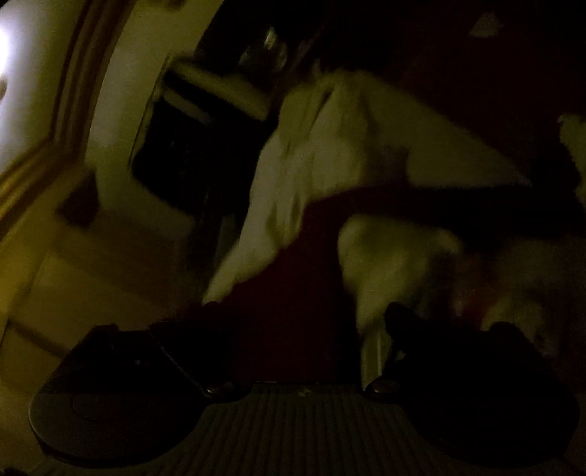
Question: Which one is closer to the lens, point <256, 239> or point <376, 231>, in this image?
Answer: Point <376, 231>

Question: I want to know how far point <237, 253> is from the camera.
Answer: 720 mm

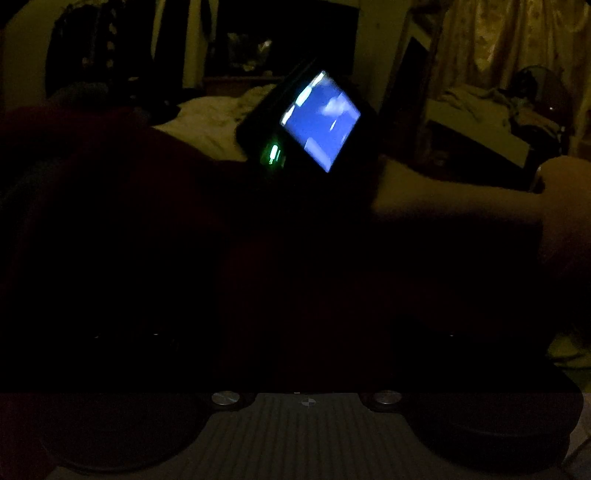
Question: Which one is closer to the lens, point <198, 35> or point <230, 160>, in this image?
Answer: Point <230, 160>

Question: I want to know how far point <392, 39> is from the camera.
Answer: 1694 mm

